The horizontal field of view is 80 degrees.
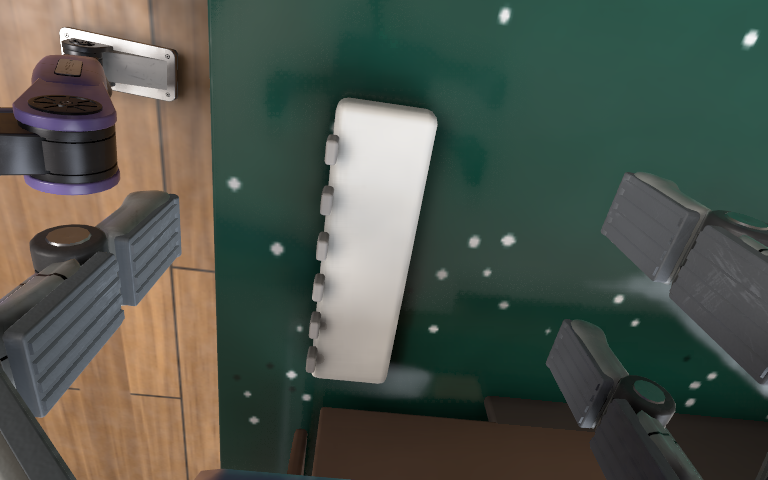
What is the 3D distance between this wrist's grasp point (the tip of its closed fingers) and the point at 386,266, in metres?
0.085

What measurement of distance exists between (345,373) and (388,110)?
0.150 metres

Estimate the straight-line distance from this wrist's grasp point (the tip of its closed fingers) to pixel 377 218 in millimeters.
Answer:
74

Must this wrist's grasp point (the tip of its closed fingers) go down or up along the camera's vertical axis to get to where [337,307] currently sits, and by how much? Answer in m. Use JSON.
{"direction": "down", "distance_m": 0.032}

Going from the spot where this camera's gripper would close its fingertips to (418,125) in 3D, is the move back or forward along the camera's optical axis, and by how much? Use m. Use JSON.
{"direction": "forward", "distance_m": 0.052}

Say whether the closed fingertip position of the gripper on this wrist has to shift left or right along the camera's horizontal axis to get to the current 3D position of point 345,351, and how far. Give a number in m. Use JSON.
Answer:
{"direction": "left", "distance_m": 0.023}

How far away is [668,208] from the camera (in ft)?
0.380

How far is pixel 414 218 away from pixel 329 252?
0.045 meters

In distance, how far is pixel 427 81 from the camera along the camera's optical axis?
0.206 m

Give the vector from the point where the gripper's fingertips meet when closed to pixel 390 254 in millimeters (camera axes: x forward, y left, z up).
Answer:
(81, -2, -4)

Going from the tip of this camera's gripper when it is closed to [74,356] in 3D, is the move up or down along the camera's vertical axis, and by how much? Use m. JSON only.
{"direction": "down", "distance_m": 0.020}

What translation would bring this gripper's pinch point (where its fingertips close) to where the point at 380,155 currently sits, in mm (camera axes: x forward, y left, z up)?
(58, 3, 41)

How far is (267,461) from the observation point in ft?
1.061

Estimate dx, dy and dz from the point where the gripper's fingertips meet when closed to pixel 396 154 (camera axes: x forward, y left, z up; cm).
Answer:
(5.8, -0.4, 4.1)

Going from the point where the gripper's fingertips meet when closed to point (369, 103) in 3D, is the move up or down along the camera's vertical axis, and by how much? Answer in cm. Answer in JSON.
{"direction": "up", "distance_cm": 6.2}

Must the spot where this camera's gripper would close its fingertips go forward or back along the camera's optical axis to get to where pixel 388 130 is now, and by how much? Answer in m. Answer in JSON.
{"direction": "forward", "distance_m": 0.053}

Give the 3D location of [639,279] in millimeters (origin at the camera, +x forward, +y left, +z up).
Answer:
(257, -143, -22)

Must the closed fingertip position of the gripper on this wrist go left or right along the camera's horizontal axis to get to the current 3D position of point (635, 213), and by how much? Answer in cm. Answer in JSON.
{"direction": "right", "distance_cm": 6.8}

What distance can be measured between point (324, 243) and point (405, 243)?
4.0cm

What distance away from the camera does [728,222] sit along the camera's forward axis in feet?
0.342
